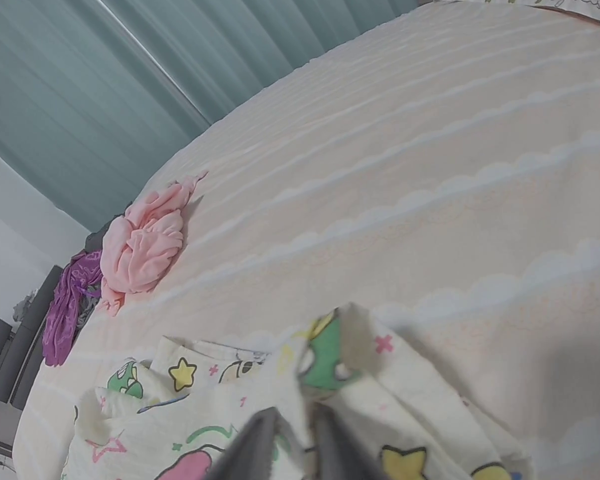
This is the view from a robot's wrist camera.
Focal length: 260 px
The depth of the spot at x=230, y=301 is 21.1cm.
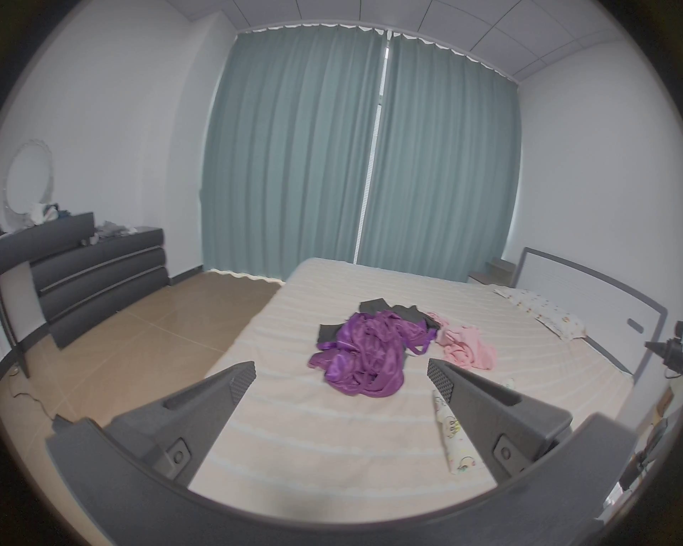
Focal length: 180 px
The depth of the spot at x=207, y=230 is 169.1cm.
